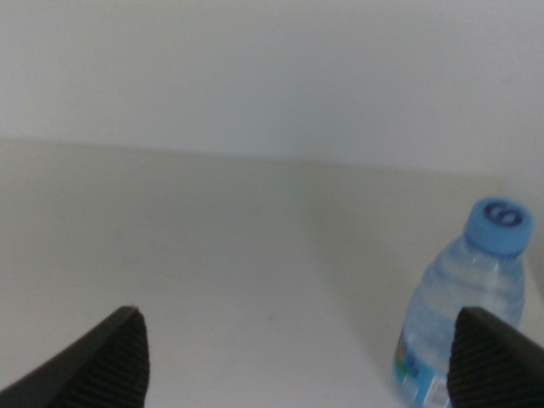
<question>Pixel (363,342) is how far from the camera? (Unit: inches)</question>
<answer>roughly 16.0 in</answer>
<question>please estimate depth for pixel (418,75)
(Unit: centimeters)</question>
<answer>roughly 51.9 cm</answer>
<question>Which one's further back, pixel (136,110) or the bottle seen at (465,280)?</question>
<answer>pixel (136,110)</answer>
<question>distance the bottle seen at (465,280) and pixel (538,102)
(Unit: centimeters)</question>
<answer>roughly 33.1 cm</answer>
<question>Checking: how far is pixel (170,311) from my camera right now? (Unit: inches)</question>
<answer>roughly 16.6 in</answer>
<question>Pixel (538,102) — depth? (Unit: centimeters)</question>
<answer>roughly 53.1 cm</answer>
